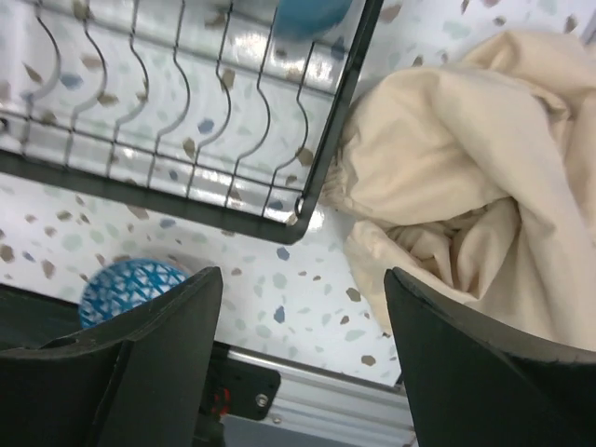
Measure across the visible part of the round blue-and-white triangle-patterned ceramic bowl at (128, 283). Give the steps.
Real span ≈ 8.4 cm
Opposite edges: (79, 306), (167, 264)
Span in pixels = √((167 − 79)² + (306 − 264)²) = 98 px
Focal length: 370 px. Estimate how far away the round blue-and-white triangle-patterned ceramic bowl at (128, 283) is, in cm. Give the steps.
Distance from the camera = focal length × real span ÷ span in pixels = 370 × 8.4 ÷ 98 = 31.7 cm
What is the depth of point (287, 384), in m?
0.44
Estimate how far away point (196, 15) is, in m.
0.31
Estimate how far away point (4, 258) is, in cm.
36.5
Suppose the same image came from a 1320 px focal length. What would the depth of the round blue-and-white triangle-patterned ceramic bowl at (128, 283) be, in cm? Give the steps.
Distance from the camera = focal length × real span ÷ span in pixels = 1320 × 8.4 ÷ 98 = 113.1 cm
